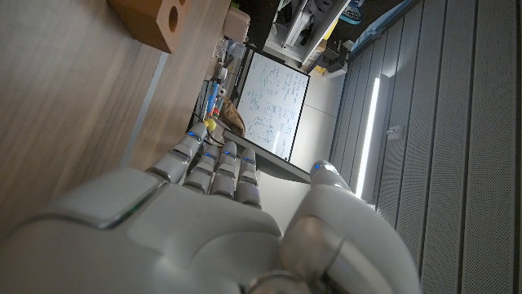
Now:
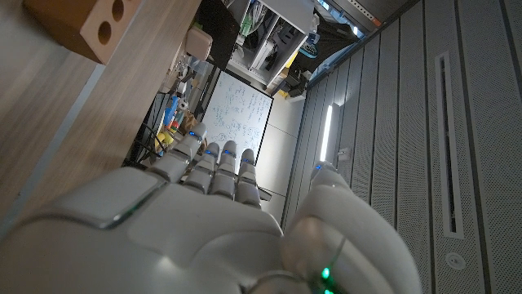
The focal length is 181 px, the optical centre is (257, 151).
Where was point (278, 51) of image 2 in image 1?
[314, 21]
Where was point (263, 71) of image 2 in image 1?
[297, 47]
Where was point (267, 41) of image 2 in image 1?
[302, 12]
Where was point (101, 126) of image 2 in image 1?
[164, 116]
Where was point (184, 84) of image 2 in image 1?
[226, 69]
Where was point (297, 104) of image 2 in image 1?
[336, 79]
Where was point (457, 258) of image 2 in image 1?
out of view
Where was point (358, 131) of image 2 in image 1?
[414, 105]
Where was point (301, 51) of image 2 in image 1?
[342, 17]
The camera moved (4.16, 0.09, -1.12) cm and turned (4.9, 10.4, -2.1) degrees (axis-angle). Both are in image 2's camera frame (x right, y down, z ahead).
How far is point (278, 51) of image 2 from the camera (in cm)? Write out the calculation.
In image 1: (314, 21)
Lens distortion: small, but non-square pixels can throw off triangulation
Estimated depth ≈ 223.4 cm
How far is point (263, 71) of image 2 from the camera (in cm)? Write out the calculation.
In image 1: (297, 47)
Lens distortion: small, but non-square pixels can throw off triangulation
Estimated depth ≈ 243.8 cm
